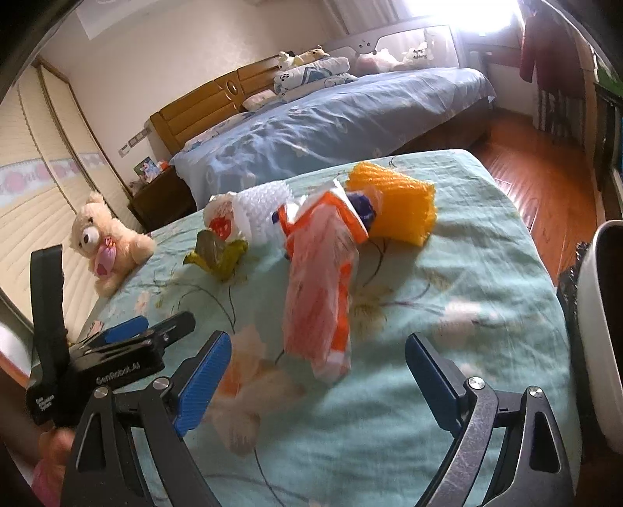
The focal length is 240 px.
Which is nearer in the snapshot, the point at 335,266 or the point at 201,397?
the point at 201,397

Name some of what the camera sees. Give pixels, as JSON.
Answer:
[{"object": "orange-and-clear wrapper", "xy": [319, 289]}, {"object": "white-rimmed bin", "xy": [596, 332]}, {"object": "wooden floor", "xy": [545, 183]}, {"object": "yellow foam net", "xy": [401, 211]}]

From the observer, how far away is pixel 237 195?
22.4cm

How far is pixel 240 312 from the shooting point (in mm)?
219

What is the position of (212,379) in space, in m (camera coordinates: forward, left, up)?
(0.091, 0.046, -0.049)

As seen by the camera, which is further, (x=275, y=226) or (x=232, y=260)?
(x=232, y=260)

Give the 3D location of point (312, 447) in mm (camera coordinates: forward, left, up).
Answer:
(116, 2, -109)

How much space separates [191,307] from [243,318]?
3.52 inches

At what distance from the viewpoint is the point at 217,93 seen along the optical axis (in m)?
1.847

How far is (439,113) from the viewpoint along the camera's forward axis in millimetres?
740

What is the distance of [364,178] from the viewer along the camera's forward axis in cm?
18.8

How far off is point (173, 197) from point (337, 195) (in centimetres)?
229.3

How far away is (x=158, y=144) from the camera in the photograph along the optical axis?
5.931 feet

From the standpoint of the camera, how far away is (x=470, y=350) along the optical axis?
121 mm

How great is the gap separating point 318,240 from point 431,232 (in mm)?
123

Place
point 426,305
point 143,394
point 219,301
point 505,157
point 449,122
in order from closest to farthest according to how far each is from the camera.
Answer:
point 143,394 → point 426,305 → point 219,301 → point 449,122 → point 505,157

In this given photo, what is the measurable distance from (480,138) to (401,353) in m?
1.677

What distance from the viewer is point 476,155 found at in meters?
1.106
